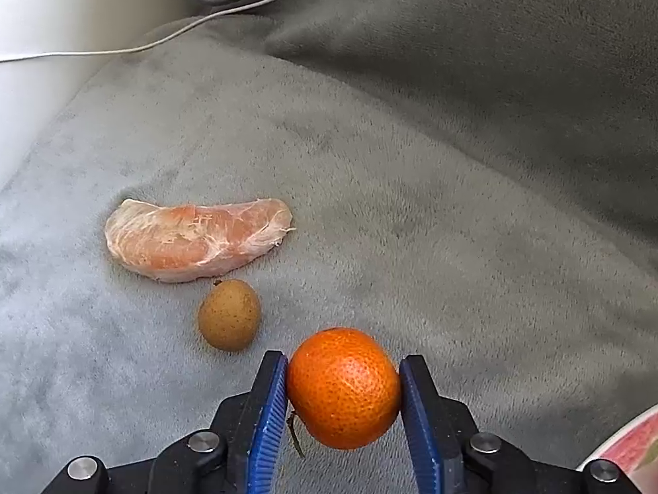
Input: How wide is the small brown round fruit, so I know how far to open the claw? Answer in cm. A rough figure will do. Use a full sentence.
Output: The span of the small brown round fruit from edge to edge is 3 cm.
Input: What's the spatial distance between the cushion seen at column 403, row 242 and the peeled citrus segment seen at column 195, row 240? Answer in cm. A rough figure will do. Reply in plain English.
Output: Straight-line distance, the cushion to the peeled citrus segment: 9 cm.
